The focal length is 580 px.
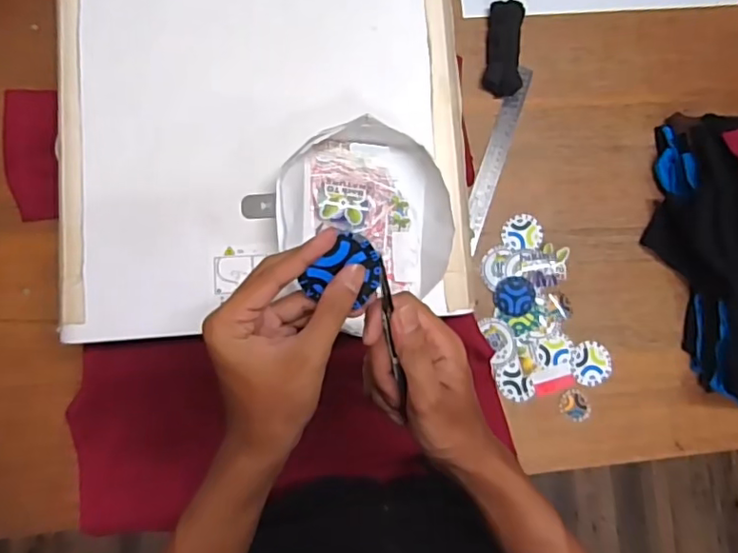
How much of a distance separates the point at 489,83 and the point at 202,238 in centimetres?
43.5

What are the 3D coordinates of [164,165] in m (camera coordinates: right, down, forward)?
(-0.201, -0.111, 0.572)

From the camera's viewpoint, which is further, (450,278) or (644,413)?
(644,413)

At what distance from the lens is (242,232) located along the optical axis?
1.887 feet

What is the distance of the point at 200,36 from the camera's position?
0.587 meters

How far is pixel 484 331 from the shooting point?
2.408 ft

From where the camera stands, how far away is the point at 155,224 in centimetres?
57.1

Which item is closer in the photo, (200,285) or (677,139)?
(200,285)

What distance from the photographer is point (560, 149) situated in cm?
76.0

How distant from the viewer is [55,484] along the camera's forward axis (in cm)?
73.5

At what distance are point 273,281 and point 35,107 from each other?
57.4cm

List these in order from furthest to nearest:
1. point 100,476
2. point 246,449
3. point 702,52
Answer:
point 702,52, point 100,476, point 246,449

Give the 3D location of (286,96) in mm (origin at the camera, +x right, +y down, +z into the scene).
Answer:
(-84, -185, 588)

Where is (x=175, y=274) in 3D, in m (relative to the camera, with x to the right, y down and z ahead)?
(-0.186, -0.003, 0.568)

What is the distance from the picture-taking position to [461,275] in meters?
0.587

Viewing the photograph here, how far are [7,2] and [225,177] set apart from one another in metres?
0.446

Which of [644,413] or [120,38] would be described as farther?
[644,413]

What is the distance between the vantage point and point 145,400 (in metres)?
0.660

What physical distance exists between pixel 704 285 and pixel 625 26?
0.372 metres

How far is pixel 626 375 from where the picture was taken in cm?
75.1

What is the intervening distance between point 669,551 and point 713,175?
124.8cm

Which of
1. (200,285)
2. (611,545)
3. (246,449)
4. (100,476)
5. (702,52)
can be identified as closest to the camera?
(246,449)

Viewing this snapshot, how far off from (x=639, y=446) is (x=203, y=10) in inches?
28.79
